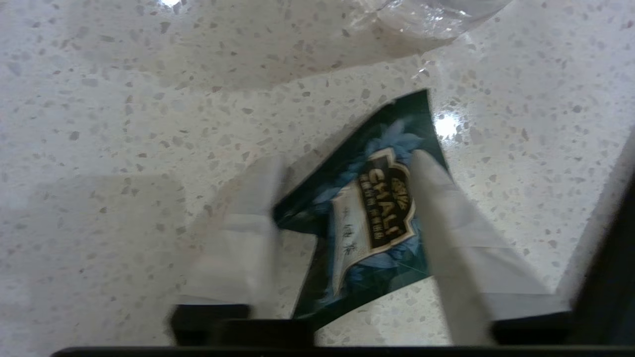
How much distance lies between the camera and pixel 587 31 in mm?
142

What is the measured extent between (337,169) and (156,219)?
74mm

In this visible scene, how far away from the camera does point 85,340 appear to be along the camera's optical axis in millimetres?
125

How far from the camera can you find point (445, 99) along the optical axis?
13.6cm

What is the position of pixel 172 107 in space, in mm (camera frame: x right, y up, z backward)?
(-56, 30, -126)

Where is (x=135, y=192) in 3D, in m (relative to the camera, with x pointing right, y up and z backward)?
(-0.070, -0.003, -0.126)

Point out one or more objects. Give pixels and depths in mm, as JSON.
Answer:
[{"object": "flat teal-blue sachet", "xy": [367, 213], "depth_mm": 131}]

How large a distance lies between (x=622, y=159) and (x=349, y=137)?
125 millimetres

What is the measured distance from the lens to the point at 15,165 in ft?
0.40

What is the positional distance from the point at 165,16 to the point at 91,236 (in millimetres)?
90

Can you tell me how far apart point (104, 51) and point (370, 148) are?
109 millimetres

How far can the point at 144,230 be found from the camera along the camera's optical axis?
0.13m

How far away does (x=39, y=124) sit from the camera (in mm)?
122

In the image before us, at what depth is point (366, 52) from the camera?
5.24 inches

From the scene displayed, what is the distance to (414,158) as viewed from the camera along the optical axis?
0.427ft
